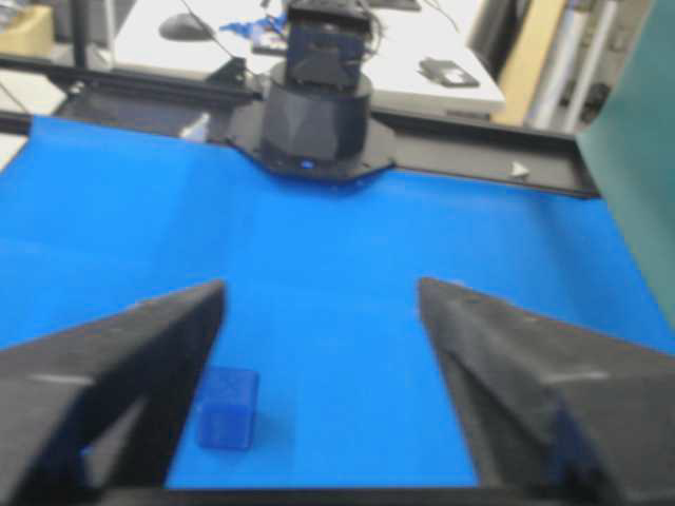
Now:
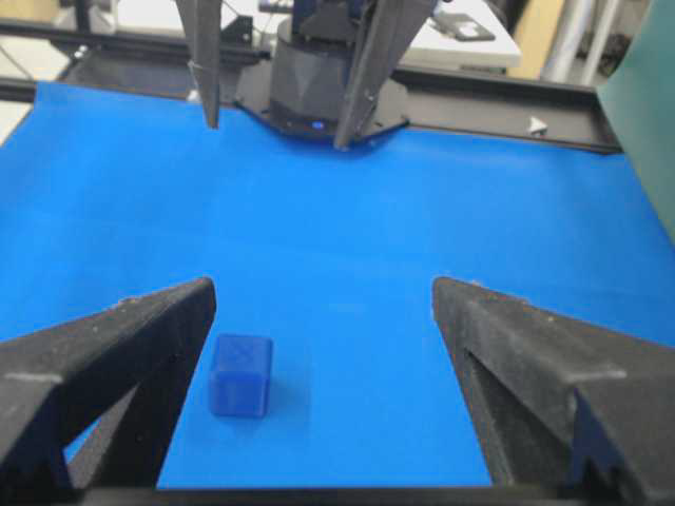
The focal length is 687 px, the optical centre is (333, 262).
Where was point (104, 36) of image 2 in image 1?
[101, 73]
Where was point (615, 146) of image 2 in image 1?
[594, 191]
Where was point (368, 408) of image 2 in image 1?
[351, 442]
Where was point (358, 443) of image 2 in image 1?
[340, 476]
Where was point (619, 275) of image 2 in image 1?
[597, 317]
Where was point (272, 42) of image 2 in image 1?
[265, 84]
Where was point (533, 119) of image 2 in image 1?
[515, 164]
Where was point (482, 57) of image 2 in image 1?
[466, 103]
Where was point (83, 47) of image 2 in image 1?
[80, 83]
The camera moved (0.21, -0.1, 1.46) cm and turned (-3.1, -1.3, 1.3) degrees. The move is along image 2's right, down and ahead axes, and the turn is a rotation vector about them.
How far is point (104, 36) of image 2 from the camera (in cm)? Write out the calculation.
In image 1: (101, 73)
Lens distortion: small
Without the rotation = (101, 73) rotated by (3.1, 1.3, -1.3) degrees = (110, 39)
Parallax in x = 110 - 104 = 6 px, too small to triangulate
Estimated depth: about 82.8 cm
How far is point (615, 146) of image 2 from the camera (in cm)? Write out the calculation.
In image 1: (594, 191)
Lens distortion: small
Without the rotation = (594, 191) rotated by (3.1, 1.3, -1.3) degrees = (612, 146)
Parallax in x = 612 - 615 = -3 px, too small to triangulate
Estimated depth: about 79.1 cm
